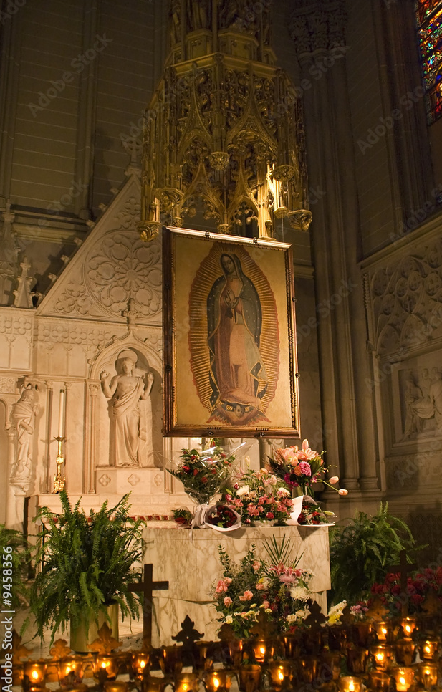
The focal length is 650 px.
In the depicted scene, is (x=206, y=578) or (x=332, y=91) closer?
(x=206, y=578)

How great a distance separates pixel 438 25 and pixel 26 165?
24.8 feet

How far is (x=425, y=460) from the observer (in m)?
9.77

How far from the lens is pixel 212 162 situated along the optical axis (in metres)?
6.62

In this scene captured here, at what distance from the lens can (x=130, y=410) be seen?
963cm

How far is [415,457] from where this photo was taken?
32.7 feet

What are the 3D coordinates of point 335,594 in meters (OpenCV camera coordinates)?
(1.22, 2.65, 6.91)

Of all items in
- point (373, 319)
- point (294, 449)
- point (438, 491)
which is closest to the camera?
point (294, 449)

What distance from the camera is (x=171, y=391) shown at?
6.68 m

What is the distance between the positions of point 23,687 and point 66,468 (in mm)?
6555

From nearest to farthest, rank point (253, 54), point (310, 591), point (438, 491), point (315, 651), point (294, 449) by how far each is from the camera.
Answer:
point (315, 651) → point (310, 591) → point (294, 449) → point (253, 54) → point (438, 491)

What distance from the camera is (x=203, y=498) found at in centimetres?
534

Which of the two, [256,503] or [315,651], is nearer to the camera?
[315,651]

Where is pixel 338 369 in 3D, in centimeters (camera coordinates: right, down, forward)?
(211, 42, 1165)

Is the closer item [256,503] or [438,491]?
[256,503]

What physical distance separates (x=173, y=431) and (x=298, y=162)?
3263 millimetres

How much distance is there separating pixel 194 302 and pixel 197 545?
2.98 metres

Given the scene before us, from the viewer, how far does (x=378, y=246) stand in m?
11.4

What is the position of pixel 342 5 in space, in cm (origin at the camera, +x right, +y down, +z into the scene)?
(241, -678, 1290)

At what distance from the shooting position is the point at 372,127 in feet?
39.1

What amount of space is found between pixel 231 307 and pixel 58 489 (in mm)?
3531

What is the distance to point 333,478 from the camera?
5569mm

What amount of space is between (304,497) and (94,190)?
7.90 metres
